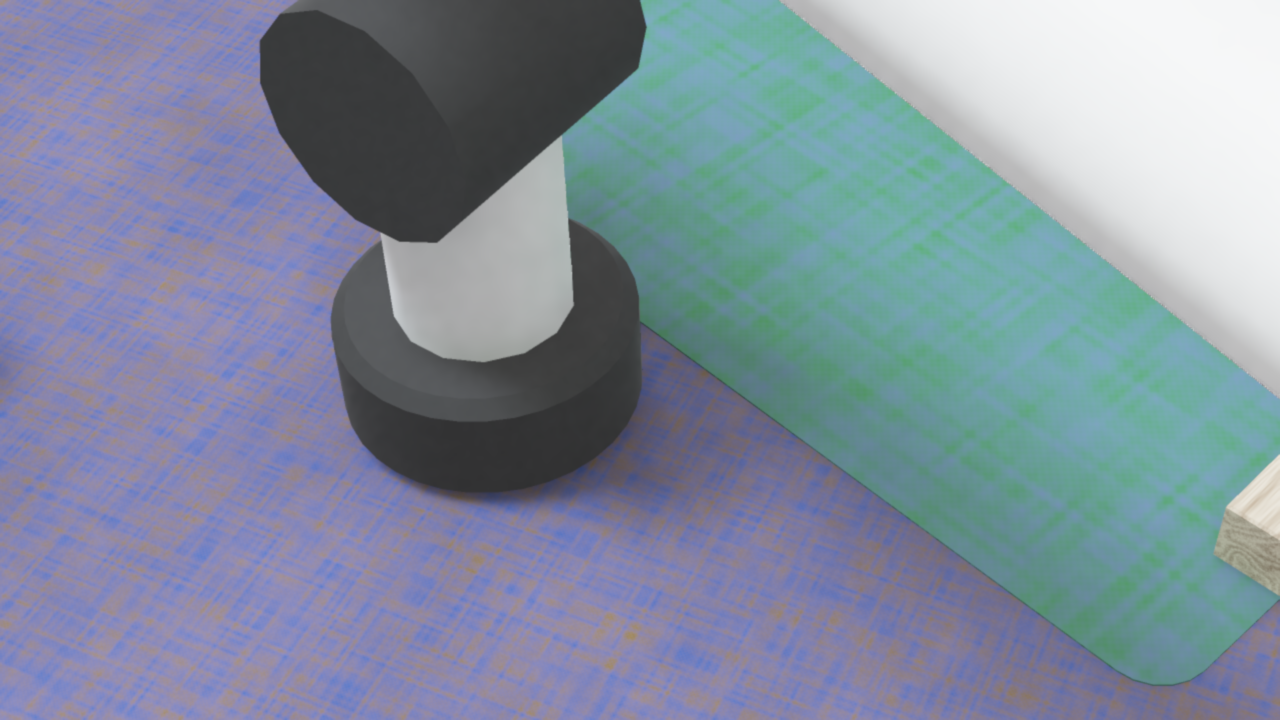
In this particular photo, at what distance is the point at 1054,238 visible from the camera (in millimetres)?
588

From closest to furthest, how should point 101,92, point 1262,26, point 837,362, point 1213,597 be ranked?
1. point 1262,26
2. point 1213,597
3. point 837,362
4. point 101,92

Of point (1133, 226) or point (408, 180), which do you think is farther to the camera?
point (408, 180)

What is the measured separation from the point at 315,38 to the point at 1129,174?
0.753ft

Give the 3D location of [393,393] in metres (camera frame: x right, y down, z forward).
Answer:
(-0.061, 0.008, 0.509)

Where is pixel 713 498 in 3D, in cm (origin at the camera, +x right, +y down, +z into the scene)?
(1.9, 3.5, 52.5)

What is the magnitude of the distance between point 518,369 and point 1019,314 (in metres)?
0.148

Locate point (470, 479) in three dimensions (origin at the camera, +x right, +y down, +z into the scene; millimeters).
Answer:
(-43, 30, 520)

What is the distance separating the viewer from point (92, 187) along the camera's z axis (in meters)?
0.618

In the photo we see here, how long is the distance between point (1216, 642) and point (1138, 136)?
0.849ft

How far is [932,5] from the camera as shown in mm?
275

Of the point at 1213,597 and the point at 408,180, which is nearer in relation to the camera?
the point at 408,180

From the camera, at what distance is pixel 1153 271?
268 mm

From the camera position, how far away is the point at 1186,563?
505mm

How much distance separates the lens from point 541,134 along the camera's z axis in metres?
0.462

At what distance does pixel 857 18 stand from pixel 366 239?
33.1 cm

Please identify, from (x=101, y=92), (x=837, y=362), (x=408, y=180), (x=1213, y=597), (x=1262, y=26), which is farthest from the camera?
(x=101, y=92)

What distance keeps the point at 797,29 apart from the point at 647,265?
120mm

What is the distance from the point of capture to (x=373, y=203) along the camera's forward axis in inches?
18.51

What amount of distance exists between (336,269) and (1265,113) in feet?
1.230

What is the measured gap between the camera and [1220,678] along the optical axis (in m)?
0.482

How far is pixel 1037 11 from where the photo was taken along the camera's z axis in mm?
266
